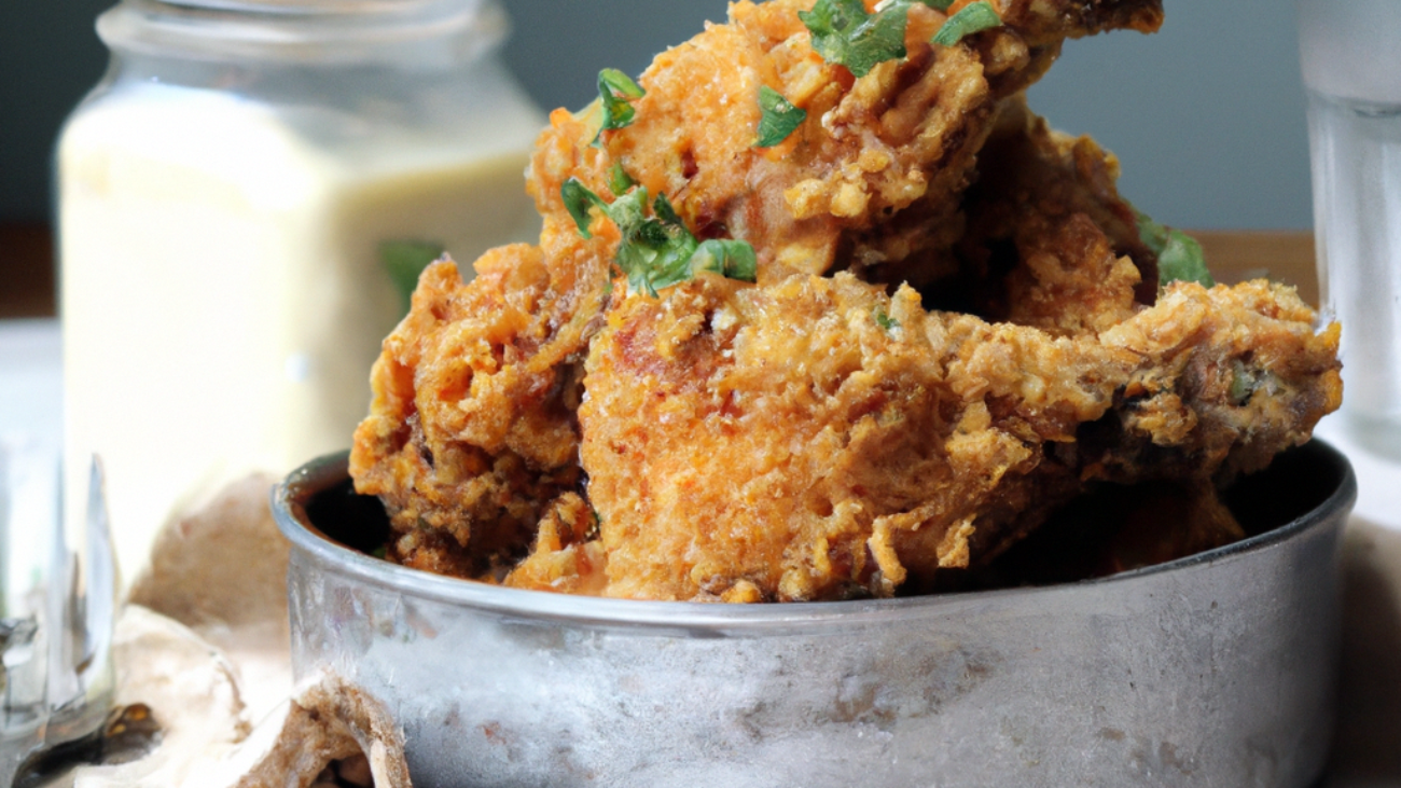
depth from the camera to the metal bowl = 11in.
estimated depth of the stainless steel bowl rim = 11in.
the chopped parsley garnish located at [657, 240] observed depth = 12in.
